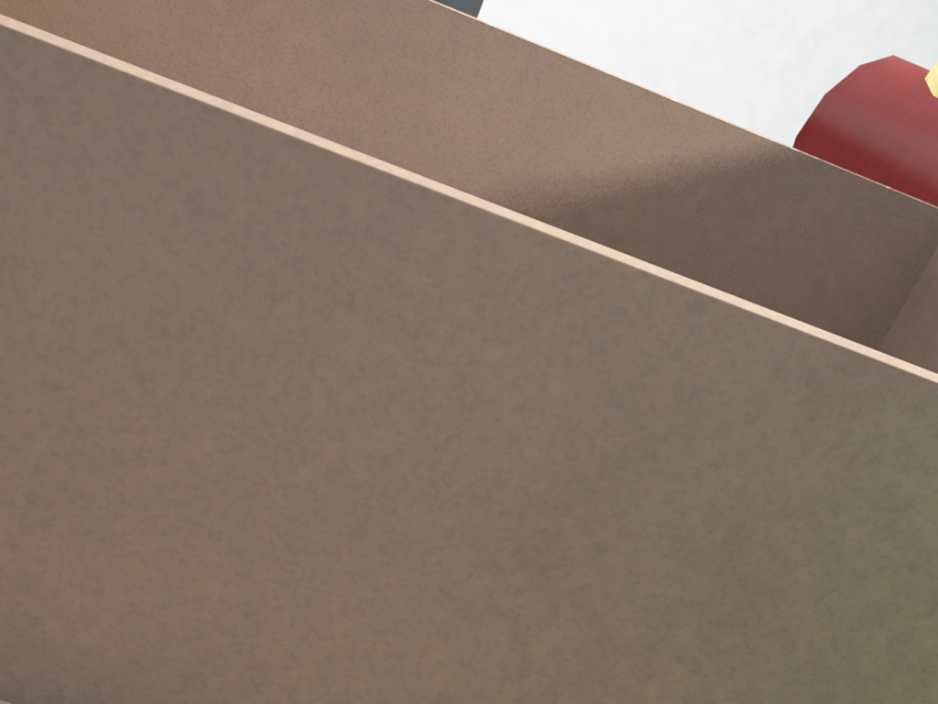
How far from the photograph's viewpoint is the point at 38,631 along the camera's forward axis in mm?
200

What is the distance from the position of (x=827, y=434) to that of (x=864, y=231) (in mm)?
275

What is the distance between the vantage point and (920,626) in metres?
0.201

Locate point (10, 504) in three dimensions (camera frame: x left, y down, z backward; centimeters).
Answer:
(7.8, 2.6, -19.0)

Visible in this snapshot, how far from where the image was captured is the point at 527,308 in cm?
17.6

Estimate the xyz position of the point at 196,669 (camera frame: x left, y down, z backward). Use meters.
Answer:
(0.050, 0.058, -0.204)

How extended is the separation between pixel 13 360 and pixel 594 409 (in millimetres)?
95

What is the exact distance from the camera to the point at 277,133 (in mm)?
165

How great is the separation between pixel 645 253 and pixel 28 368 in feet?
0.978

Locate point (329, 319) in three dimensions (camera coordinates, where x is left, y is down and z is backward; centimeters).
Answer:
(2.2, -0.5, -17.7)

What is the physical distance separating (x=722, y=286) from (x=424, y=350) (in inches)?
11.35

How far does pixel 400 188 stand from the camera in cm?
16.9

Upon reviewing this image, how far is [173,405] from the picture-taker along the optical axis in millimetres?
183

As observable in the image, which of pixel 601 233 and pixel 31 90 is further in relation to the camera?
pixel 601 233

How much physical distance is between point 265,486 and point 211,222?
1.84 inches

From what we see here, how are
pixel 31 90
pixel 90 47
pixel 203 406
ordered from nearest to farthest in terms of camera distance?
pixel 31 90, pixel 203 406, pixel 90 47

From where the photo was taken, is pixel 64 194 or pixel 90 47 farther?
pixel 90 47

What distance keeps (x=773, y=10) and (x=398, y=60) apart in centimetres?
302.5

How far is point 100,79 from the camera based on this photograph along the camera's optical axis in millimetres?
162

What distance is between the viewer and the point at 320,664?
20.3 centimetres

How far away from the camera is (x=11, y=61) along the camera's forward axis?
16.1cm

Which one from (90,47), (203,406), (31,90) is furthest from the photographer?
(90,47)
